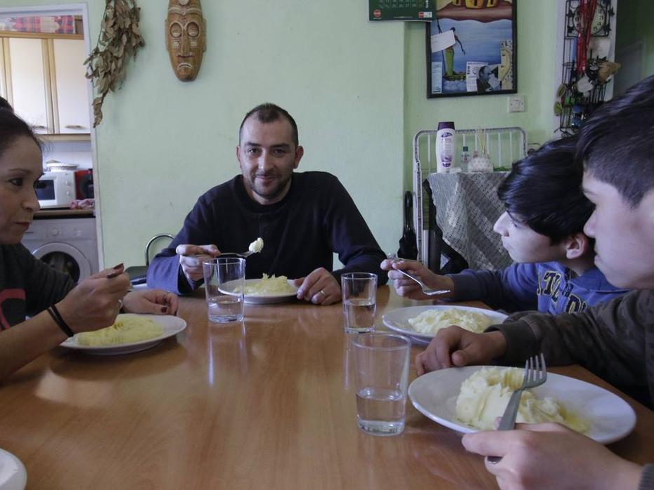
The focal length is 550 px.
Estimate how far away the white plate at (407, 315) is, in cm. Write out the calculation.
Edges: (381, 321), (506, 316)
True size ≈ 30.0 cm
Size in pixels = √((506 − 381)² + (321 − 316)²) = 125 px
Distance = focal length × true size / size in pixels = 550 × 30.0 / 125 = 132.0 cm
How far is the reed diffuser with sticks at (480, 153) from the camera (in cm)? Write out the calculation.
Edges: (480, 128), (480, 172)
True size ≈ 27.3 cm
Size in pixels = 172 − 128 = 44 px
Distance = focal length × true size / size in pixels = 550 × 27.3 / 44 = 341.2 cm
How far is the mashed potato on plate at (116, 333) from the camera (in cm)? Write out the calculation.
Edges: (74, 337), (162, 326)
True size ≈ 18.7 cm
Size in pixels = √((162 − 74)² + (337 − 326)²) = 89 px
Distance = focal length × true size / size in pixels = 550 × 18.7 / 89 = 115.6 cm
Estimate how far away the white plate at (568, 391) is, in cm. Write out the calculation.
Edges: (408, 394), (635, 411)
True size ≈ 33.3 cm
Size in pixels = √((635 − 408)² + (411 − 394)²) = 228 px
Distance = focal length × true size / size in pixels = 550 × 33.3 / 228 = 80.3 cm
